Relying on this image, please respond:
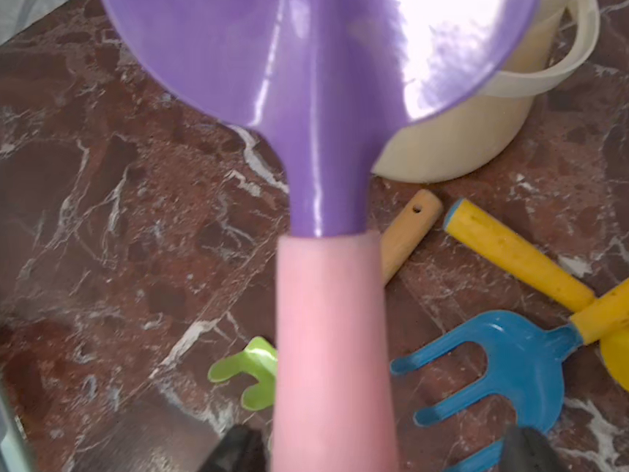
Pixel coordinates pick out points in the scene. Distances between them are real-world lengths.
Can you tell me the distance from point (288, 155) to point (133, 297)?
1.124ft

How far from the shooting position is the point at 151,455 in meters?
0.35

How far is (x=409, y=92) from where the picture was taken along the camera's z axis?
0.08 meters

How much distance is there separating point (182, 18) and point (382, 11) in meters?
0.03

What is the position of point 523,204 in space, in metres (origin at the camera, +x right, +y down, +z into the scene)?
(0.154, -0.022, 0.346)

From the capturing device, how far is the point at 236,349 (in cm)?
36.0

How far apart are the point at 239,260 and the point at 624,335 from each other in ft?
0.86

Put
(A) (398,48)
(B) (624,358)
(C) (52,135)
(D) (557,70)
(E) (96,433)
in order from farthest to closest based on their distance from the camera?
(C) (52,135) > (E) (96,433) > (B) (624,358) > (D) (557,70) > (A) (398,48)

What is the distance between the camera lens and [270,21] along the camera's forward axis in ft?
0.26

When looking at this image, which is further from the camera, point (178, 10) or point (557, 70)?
point (557, 70)

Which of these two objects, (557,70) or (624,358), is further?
(624,358)

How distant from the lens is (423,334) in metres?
0.33

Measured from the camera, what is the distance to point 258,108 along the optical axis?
8.3cm

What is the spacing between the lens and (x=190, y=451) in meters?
0.34

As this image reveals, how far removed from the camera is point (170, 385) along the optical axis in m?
0.36

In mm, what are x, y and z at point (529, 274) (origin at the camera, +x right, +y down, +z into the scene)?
(140, 23, 311)

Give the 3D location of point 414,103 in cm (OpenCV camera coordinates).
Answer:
(1.7, -2.1, 7.9)

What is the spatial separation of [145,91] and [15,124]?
0.413 ft

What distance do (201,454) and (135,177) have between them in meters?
0.21

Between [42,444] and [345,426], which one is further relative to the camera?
[42,444]

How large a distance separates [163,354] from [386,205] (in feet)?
0.60

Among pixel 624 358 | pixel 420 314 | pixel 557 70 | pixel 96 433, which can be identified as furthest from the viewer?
pixel 96 433

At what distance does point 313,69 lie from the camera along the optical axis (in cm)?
7.7
